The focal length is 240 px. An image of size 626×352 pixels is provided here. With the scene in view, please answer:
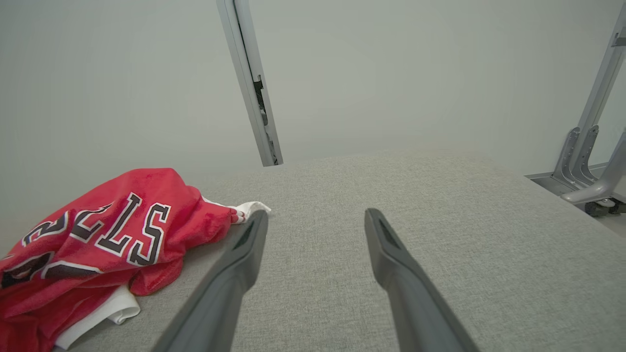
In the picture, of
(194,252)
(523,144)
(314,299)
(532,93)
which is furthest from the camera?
(523,144)

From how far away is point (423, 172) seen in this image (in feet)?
1.18

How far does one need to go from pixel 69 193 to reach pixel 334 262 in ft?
3.13

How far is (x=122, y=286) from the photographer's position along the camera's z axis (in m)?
0.21

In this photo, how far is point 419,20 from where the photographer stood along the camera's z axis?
0.60m

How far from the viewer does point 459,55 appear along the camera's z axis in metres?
0.64

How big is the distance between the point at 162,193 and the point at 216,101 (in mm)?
482

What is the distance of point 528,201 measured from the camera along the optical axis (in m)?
0.28

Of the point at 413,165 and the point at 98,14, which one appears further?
the point at 98,14

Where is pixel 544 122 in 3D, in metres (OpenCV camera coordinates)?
(0.748, -0.167, 0.737)

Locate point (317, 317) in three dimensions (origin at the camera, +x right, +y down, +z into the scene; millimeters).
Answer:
(5, 108, 181)

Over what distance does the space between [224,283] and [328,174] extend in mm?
327

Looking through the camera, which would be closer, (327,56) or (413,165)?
(413,165)

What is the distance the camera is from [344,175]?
1.242ft

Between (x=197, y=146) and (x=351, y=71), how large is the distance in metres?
0.49

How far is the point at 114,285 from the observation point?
0.674 ft

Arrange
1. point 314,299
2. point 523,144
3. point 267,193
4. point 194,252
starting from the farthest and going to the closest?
point 523,144 > point 267,193 > point 194,252 > point 314,299

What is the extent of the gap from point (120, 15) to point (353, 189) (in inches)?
27.04

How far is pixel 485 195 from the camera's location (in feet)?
0.95

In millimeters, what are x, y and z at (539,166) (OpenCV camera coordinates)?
(804, -29, 813)

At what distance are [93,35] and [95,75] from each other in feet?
0.31

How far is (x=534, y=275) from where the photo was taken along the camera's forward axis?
0.18m
